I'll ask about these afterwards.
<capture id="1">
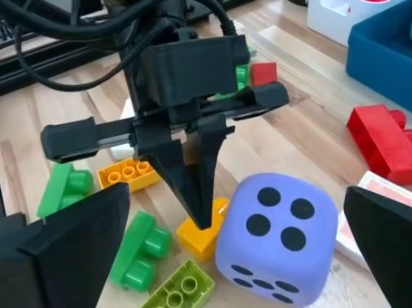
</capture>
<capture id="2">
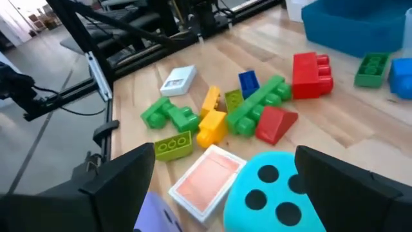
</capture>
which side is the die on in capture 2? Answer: Right.
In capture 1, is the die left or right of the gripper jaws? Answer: Right.
